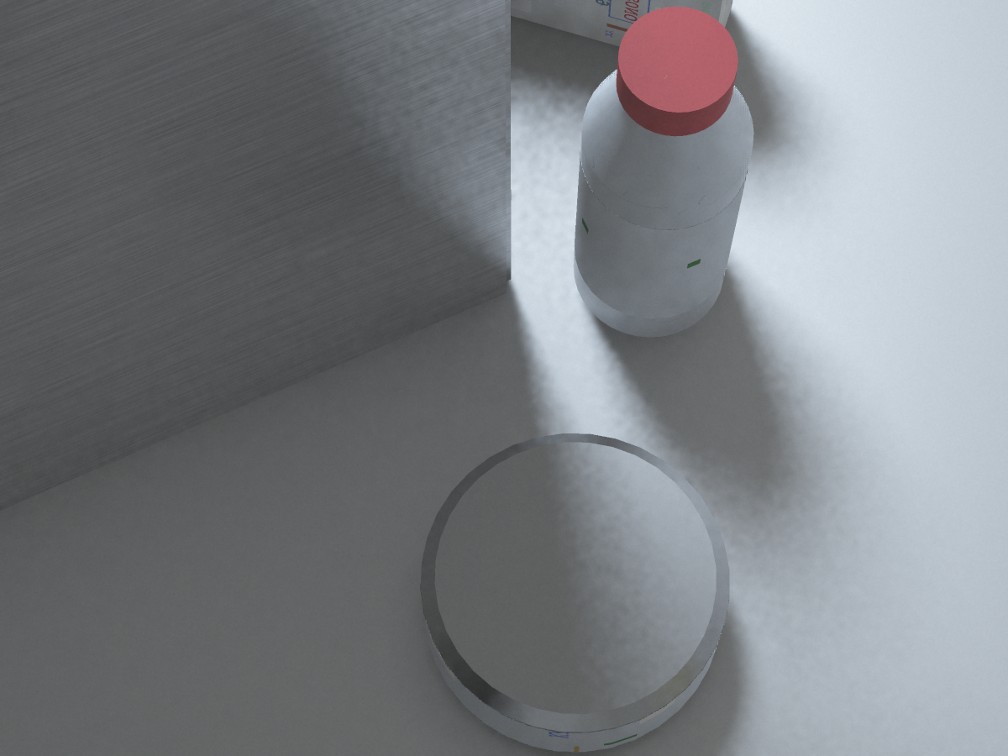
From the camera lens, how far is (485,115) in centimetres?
57.7

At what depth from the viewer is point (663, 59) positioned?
0.571m

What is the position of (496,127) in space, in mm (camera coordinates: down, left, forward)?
(-64, 2, 586)

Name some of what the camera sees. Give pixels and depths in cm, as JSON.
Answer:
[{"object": "bottle", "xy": [661, 175], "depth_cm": 59.2}]

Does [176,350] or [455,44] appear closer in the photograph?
[455,44]

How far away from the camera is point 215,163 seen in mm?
536

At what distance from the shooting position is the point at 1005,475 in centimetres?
66.9

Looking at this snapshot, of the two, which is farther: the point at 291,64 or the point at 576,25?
the point at 576,25

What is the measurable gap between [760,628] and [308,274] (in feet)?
0.542

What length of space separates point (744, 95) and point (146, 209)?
0.789 ft

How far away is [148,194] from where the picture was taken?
0.535 m

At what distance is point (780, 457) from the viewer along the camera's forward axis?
67.1 cm

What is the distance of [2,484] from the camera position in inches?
25.58

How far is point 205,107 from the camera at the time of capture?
1.675 ft

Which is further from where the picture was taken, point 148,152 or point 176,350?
point 176,350

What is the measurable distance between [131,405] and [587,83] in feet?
0.594

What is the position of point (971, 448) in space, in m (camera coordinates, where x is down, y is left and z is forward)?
(0.021, -0.138, 0.672)

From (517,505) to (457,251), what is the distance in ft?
0.245
